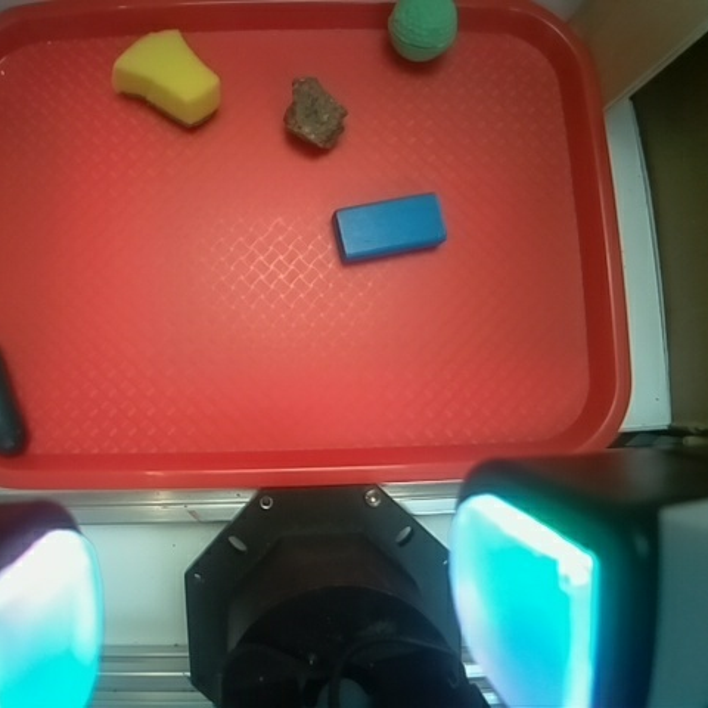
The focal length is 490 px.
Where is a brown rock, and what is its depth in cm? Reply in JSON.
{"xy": [316, 112], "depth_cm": 28.1}
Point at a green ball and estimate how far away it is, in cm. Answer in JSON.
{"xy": [424, 27], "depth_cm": 27.3}
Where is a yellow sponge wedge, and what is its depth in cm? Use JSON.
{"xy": [168, 78], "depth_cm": 28.0}
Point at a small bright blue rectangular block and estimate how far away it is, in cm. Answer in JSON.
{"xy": [390, 226], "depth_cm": 28.2}
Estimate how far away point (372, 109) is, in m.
0.30
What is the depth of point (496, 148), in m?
0.30
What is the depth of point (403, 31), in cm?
27.8
